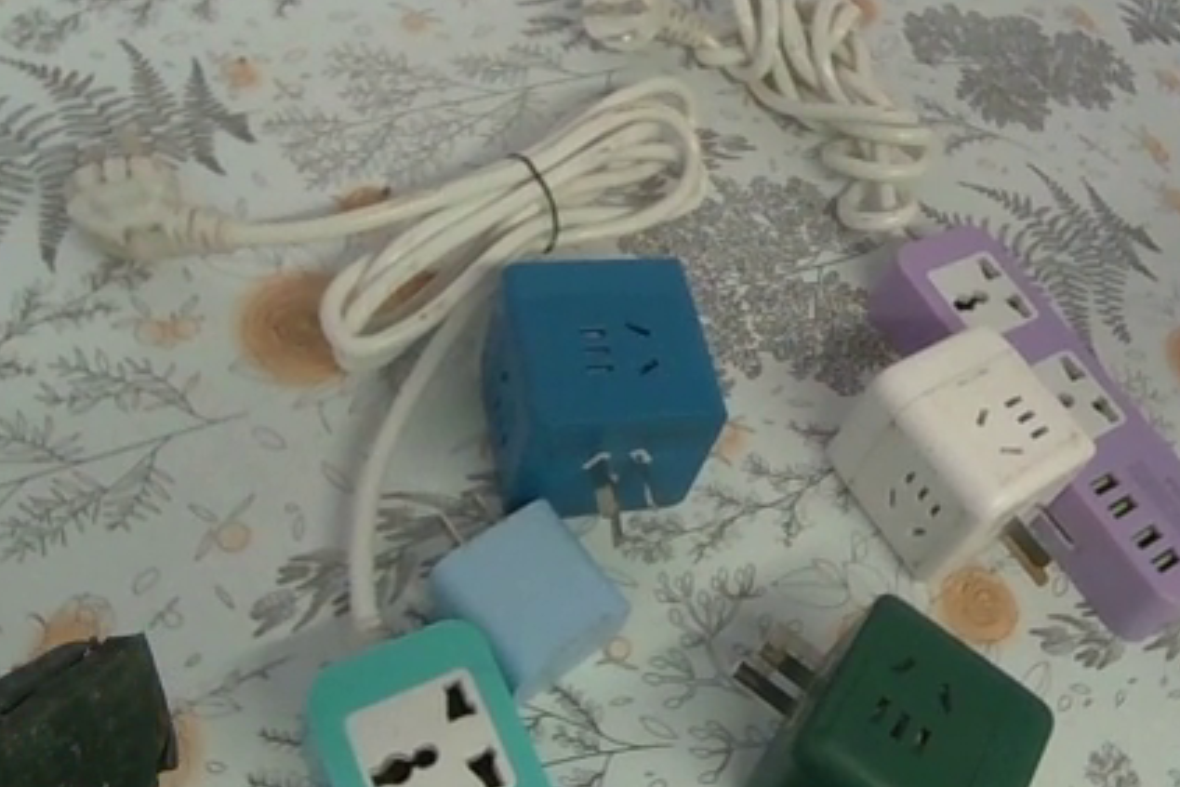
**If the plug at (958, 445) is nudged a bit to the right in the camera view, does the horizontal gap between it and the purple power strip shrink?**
yes

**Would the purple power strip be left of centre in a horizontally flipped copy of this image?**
yes

